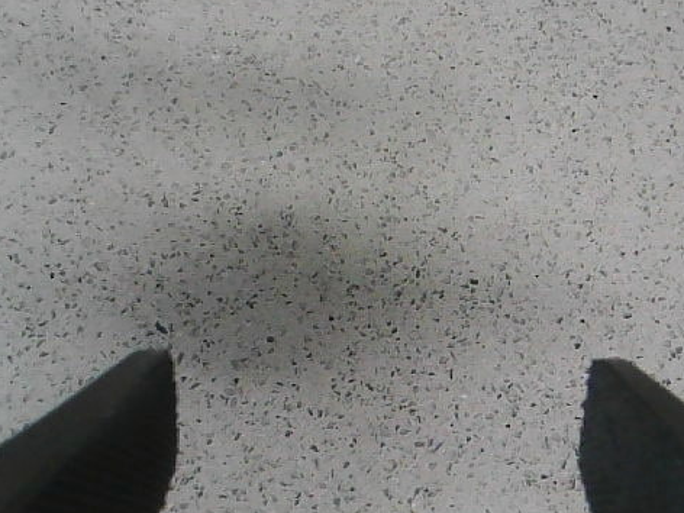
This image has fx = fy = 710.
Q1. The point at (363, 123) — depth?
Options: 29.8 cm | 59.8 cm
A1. 29.8 cm

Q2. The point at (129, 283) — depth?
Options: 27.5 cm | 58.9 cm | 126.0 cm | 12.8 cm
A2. 27.5 cm

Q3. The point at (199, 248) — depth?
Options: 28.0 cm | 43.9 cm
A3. 28.0 cm

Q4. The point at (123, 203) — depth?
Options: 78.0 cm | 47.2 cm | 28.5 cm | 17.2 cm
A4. 28.5 cm

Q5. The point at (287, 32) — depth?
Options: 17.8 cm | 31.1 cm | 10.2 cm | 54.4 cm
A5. 31.1 cm

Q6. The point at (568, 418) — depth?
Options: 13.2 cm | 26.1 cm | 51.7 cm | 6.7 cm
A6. 26.1 cm

